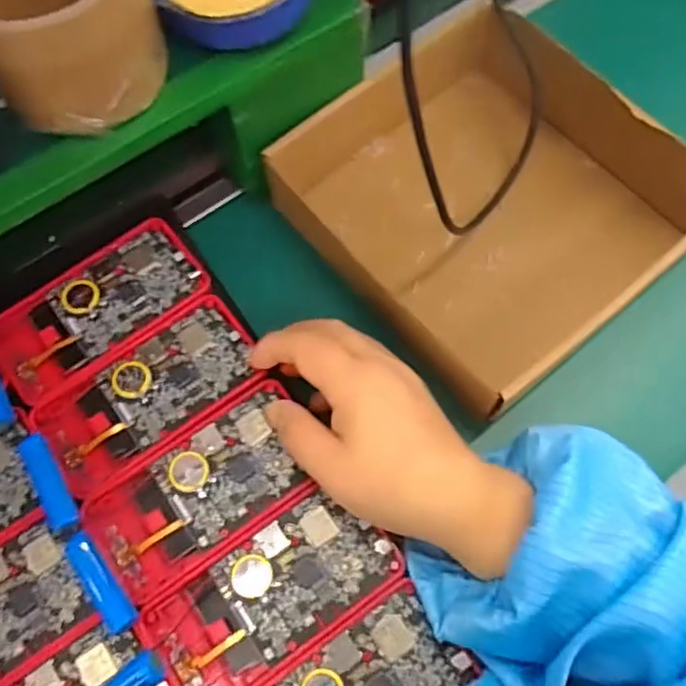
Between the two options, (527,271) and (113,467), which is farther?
(527,271)

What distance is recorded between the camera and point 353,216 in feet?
1.358

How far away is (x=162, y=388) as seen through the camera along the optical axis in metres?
0.359

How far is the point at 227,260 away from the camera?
40.1 centimetres

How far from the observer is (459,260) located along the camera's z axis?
406 millimetres

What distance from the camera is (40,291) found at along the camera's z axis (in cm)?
37.7

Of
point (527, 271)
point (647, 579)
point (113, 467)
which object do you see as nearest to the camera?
point (647, 579)

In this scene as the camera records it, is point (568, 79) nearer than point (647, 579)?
No

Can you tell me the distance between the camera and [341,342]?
325mm

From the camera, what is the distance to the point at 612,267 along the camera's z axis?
395mm

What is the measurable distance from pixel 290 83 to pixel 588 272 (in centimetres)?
20.9

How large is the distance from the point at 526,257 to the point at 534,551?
199 mm

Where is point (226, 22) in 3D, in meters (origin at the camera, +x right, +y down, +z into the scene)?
(-0.057, -0.157, 0.316)

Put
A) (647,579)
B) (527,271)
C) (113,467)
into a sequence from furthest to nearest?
1. (527,271)
2. (113,467)
3. (647,579)

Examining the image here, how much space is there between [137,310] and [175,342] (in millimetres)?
32

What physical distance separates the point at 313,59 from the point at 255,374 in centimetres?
17.4

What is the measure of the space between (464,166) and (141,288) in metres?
0.220

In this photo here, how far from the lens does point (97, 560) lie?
321 mm

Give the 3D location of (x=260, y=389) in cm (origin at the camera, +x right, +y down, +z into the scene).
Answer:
(-4.6, 2.5, 35.4)

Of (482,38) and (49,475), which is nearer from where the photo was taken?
(49,475)

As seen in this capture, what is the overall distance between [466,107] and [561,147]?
71 millimetres

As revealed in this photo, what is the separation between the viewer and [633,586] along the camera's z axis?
0.896 ft

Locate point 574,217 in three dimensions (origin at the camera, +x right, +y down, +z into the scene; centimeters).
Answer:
(14.8, -8.0, 41.1)
